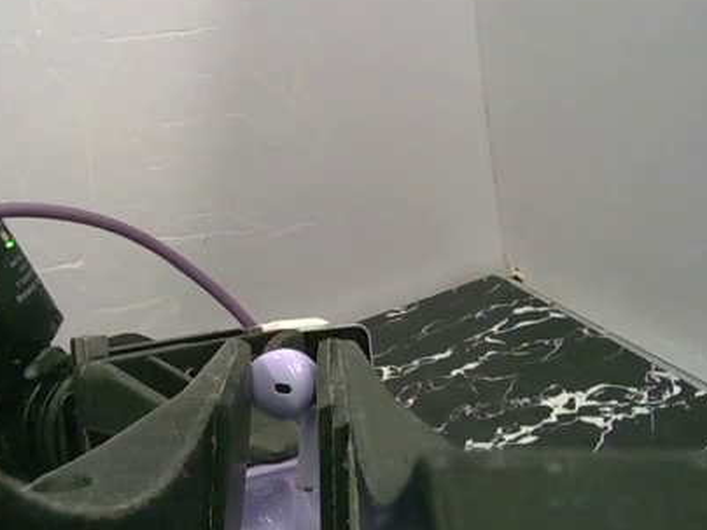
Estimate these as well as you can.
depth from camera for the pale purple earbud at (284, 378)
approximately 14.2 centimeters

depth from camera for the surface at (109, 298)
approximately 66.9 centimeters

depth from camera for the surface at (81, 282)
approximately 65.6 centimeters

depth from camera for the surface at (662, 72)
approximately 53.1 centimeters

